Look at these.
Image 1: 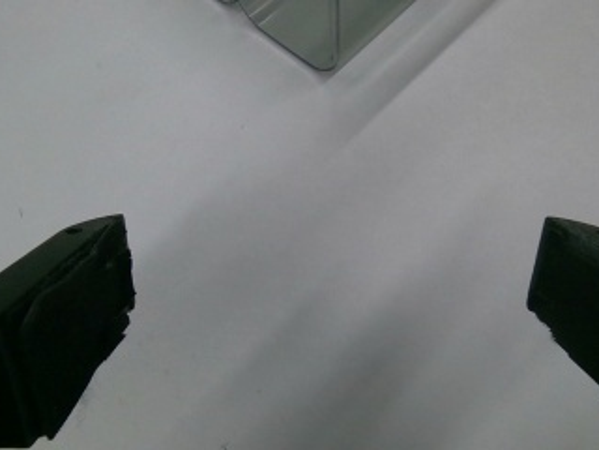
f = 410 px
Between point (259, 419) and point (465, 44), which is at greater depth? point (465, 44)
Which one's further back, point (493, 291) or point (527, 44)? point (527, 44)
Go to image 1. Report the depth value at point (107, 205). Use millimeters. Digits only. 163
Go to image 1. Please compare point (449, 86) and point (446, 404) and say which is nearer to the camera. point (446, 404)
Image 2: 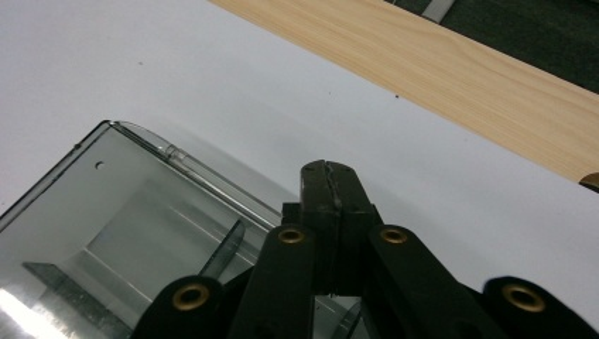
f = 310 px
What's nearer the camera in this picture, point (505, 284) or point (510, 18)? point (505, 284)
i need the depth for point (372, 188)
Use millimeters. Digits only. 160
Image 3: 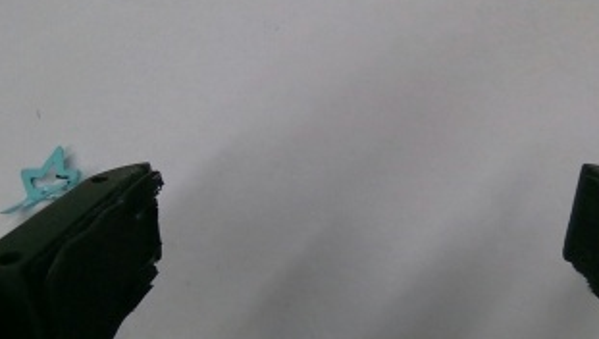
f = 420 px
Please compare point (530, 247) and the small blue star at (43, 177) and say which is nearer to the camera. point (530, 247)
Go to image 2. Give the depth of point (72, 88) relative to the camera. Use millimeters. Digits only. 182
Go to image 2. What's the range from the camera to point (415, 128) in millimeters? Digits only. 175
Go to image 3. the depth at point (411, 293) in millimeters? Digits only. 120
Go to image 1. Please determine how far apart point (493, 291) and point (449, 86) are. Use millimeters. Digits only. 84
